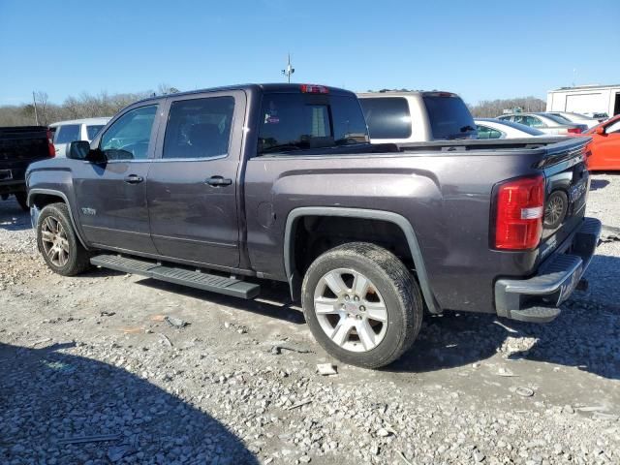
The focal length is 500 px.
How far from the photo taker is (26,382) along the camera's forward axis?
3.43 metres

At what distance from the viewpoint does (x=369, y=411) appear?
3.03 metres

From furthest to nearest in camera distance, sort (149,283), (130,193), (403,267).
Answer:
(149,283)
(130,193)
(403,267)

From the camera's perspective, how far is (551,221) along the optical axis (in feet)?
10.5

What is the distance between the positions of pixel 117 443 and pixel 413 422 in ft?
5.47

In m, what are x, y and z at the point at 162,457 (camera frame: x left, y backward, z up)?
(0.78, -2.64, -1.19)

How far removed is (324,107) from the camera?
4.61 meters

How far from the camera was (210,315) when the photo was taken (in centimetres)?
461

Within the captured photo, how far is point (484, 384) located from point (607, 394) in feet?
2.38

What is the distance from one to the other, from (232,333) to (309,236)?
1079mm

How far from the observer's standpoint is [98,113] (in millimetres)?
37062

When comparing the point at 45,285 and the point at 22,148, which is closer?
the point at 45,285

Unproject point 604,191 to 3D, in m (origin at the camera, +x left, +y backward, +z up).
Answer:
(-5.95, -10.10, 0.83)

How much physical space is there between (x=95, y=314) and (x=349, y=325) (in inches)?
102

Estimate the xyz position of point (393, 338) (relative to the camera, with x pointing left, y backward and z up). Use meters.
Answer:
(-0.55, -3.31, -0.70)

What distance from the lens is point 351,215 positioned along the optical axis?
11.0 ft

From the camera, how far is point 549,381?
332cm

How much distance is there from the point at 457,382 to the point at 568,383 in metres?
0.71

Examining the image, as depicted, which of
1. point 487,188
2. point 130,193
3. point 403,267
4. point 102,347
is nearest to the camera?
point 487,188

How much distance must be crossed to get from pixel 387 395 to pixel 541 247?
4.34 feet

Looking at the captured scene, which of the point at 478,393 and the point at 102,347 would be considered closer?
the point at 478,393

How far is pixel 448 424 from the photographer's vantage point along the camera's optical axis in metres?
2.88

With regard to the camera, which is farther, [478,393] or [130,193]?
[130,193]
